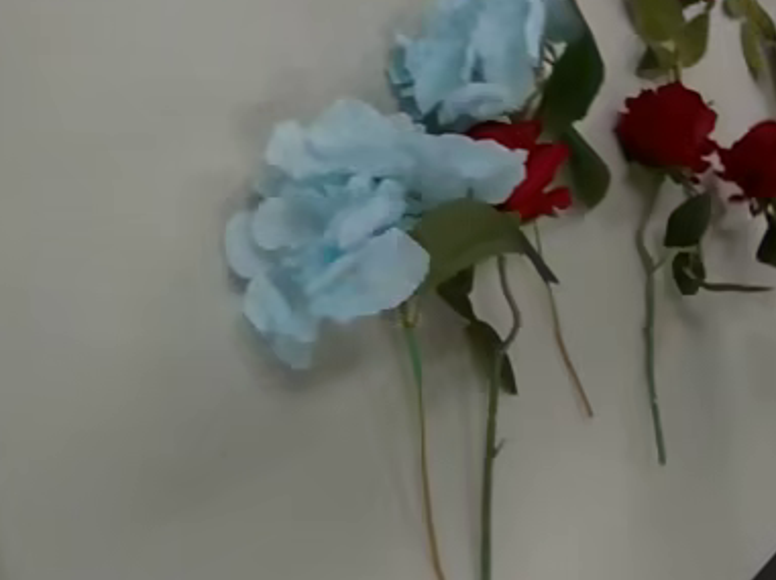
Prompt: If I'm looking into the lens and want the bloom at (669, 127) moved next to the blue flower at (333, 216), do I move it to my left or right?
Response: right

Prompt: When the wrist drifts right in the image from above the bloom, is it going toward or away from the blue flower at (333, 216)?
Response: away from

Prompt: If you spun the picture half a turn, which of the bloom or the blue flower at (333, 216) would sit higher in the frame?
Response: the blue flower

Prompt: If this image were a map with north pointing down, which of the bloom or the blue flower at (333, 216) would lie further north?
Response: the blue flower

